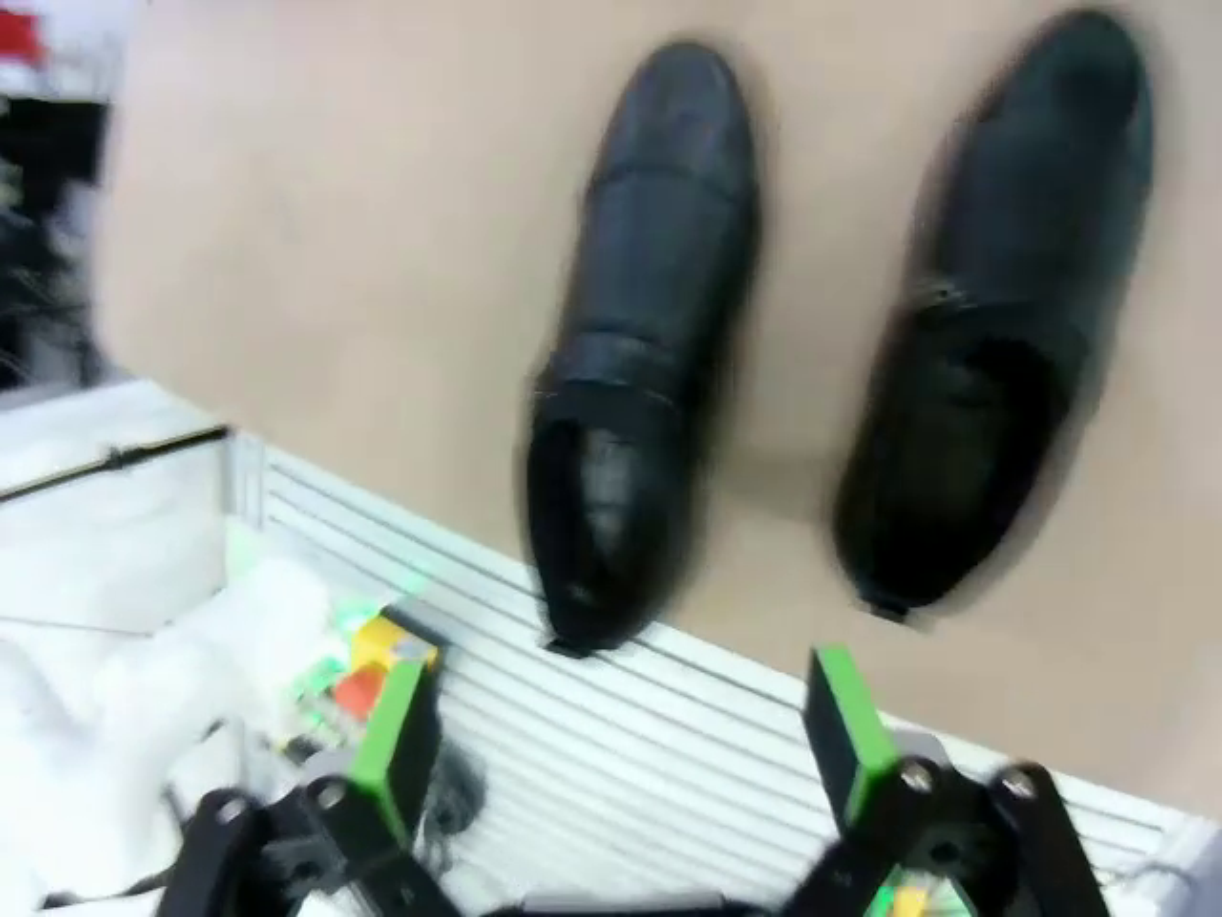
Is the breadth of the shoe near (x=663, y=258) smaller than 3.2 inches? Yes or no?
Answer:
Yes
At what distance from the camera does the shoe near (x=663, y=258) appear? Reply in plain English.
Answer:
The shoe near (x=663, y=258) is at a depth of 10 inches.
